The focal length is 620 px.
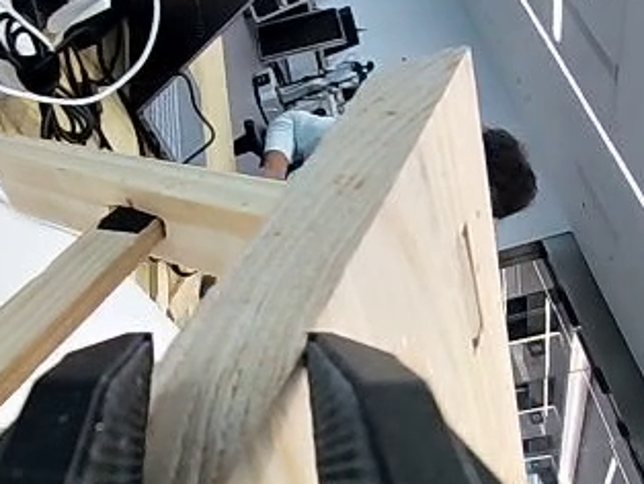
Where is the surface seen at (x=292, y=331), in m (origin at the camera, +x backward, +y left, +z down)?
(-0.107, 0.005, 0.015)

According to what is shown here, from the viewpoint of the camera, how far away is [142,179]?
20.9cm

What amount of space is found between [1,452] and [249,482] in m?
0.04

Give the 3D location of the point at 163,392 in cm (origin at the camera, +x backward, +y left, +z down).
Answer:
(-9.7, 2.6, 2.4)

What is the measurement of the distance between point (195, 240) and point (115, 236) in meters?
0.03

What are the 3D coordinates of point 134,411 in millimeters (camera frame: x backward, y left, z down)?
(-74, 24, 21)

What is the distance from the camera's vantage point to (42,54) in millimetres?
496

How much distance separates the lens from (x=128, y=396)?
7.2cm

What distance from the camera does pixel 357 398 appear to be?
7.1 centimetres

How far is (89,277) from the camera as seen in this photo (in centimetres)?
17.7

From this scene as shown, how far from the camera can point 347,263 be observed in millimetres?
124

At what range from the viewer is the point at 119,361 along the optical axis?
0.07 m

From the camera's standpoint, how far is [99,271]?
179mm

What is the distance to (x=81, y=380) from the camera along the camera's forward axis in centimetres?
6.9
